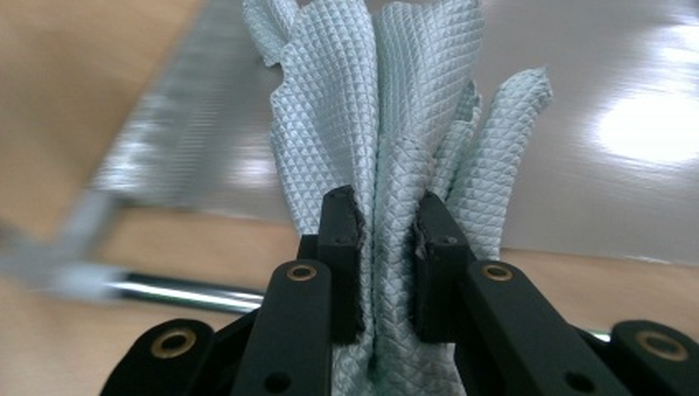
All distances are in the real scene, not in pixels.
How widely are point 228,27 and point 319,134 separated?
11.9 centimetres

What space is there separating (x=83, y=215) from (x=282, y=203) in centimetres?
7.0

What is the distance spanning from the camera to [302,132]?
0.331ft

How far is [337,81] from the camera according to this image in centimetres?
9.2

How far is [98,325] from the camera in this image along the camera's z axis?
0.104m

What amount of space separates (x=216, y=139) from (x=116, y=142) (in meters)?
0.041

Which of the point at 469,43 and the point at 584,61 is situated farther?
the point at 584,61

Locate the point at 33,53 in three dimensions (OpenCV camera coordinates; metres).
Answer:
(-0.153, -0.070, 0.173)

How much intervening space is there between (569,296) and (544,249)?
0.015 metres

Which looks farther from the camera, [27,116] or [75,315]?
[27,116]

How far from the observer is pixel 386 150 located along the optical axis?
87 mm

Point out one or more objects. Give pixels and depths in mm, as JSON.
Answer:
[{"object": "cloth", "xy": [396, 106], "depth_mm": 87}]

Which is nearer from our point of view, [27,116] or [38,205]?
[38,205]

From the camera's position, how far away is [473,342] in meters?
0.065

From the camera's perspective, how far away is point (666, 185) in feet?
0.414

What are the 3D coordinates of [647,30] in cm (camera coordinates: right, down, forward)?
(14.5, -8.1, 17.4)

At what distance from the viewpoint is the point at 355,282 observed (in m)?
0.074

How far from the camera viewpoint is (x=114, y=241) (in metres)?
0.119
